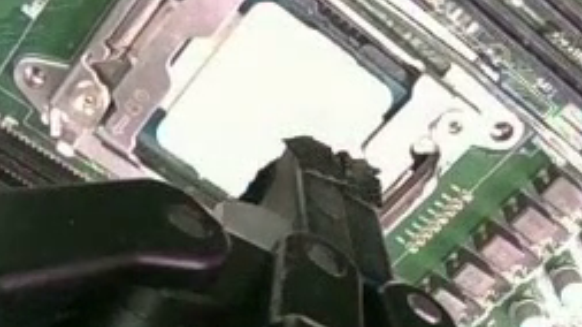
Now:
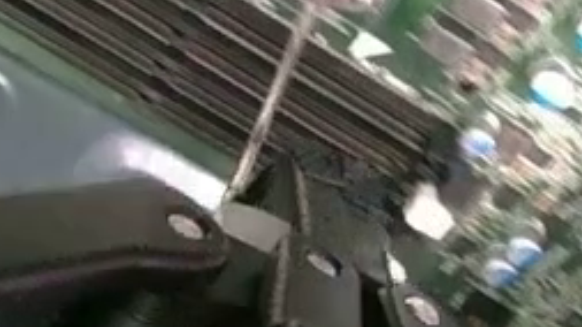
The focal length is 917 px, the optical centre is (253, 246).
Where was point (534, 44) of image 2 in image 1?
[478, 324]
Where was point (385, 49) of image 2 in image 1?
hidden
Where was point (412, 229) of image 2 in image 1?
out of view
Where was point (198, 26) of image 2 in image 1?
hidden
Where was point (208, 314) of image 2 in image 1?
on the gripper
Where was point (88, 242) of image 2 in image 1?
on the gripper
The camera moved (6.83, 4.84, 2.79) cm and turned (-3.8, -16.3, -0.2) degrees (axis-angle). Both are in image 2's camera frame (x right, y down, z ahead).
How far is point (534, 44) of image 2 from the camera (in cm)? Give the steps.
Same point in image 1: (478, 324)
Lens distortion: small
Without the rotation = (478, 324) rotated by (3.8, 16.3, 0.2) degrees = (783, 270)
Parallax in x = 783 - 534 = 249 px
Pixels from centre = 783 - 253 = 530 px
Depth = (focal length * move right - pixels from centre * move ahead) / parallax = (917 * 6.83 - 530 * 2.79) / 249 = (6263.11 - 1478.7) / 249 = 4784.41 / 249 = 19.2 cm
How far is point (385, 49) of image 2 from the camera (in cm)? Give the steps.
Same point in image 1: hidden, so can't triangulate
Depth by eye: about 20.3 cm
